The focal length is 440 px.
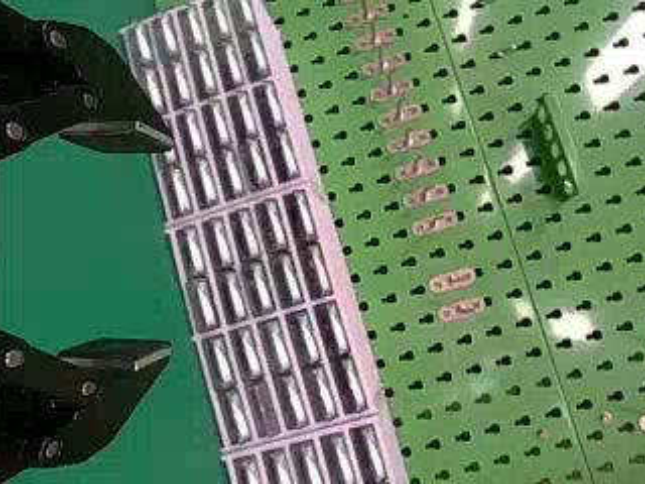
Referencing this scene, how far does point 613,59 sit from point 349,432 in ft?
2.393

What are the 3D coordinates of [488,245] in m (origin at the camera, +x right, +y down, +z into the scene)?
(0.277, 0.005, 0.705)

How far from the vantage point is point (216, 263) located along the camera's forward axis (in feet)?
2.084

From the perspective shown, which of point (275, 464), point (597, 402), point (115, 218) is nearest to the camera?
point (115, 218)

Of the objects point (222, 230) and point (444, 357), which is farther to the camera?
point (444, 357)

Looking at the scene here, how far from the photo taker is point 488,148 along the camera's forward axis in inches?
28.31

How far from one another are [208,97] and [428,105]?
1.191ft

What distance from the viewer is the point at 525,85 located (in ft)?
2.347

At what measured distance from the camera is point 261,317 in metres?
0.613

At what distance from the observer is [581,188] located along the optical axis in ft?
2.076

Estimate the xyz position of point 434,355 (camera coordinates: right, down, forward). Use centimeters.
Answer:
(18.6, 18.9, 70.8)

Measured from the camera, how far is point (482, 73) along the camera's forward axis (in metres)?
0.732

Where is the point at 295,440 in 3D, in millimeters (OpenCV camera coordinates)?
(-36, 269, 590)

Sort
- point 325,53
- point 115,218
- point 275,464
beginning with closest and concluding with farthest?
point 115,218, point 275,464, point 325,53

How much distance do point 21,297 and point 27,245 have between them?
0.052 metres

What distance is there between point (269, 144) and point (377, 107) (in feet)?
0.779

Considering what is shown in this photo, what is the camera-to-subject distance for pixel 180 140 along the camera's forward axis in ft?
2.187

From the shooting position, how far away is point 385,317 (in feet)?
2.399

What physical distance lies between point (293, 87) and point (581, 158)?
50.2cm

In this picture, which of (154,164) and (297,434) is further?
(154,164)

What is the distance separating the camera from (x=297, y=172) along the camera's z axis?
62.2 centimetres

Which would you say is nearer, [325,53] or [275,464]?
[275,464]

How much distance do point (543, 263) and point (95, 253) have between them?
2.094 feet
